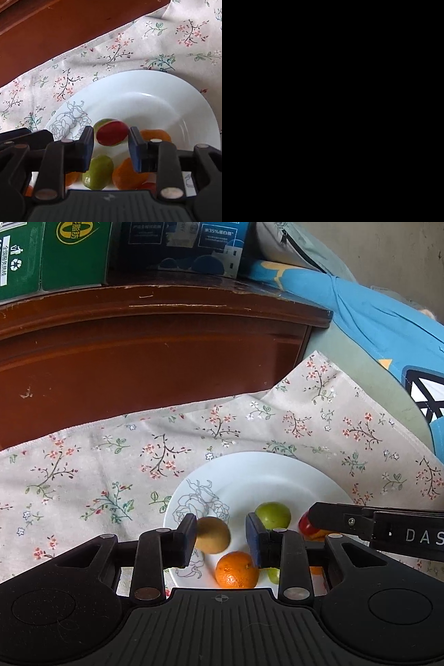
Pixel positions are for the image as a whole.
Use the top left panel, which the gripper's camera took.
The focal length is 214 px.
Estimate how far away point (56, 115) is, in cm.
27.4
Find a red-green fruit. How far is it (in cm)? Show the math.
Position in the image: (111, 132)
Edges: (110, 146), (111, 118)
Size in pixels = √((111 - 110)² + (146 - 118)²) = 28 px
True size ≈ 2.8 cm
Distance from the camera = focal length · true size / size in pixels = 214 · 2.8 / 28 = 21.4 cm
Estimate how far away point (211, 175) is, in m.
0.062
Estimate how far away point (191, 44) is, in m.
0.276
